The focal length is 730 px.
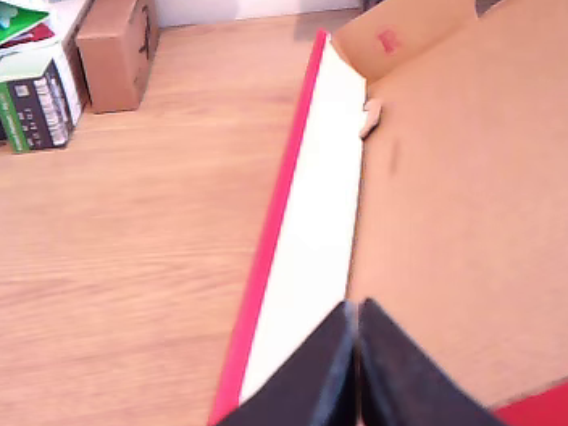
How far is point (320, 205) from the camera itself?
32.5 cm

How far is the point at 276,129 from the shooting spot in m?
0.453

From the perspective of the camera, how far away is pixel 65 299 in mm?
346

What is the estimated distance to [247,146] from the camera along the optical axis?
44.3 cm

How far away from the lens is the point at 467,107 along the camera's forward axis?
0.350 metres

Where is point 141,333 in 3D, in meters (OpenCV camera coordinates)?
(-0.061, 0.051, 0.321)

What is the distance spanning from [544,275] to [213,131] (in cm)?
27.4

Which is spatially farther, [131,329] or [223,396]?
[131,329]

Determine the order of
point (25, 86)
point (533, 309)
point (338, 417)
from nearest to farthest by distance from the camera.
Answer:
1. point (338, 417)
2. point (533, 309)
3. point (25, 86)

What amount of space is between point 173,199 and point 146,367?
0.120 meters

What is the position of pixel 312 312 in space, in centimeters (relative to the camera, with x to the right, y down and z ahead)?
(1.1, 3.8, 27.9)

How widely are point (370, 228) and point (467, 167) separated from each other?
0.051 metres

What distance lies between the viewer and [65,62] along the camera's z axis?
0.470m

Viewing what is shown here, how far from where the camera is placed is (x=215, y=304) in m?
0.330

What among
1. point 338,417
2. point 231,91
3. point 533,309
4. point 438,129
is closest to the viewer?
point 338,417

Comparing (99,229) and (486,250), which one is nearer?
(486,250)

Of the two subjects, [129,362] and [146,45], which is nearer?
[129,362]

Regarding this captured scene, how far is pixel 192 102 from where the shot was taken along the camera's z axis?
0.500m

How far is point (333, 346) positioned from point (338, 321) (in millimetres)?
10

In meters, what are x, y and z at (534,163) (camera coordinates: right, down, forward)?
(0.097, -0.019, 0.276)

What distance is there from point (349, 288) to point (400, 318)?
4.3cm

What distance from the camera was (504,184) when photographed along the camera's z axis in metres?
0.280

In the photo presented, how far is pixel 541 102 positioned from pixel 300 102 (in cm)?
13.0
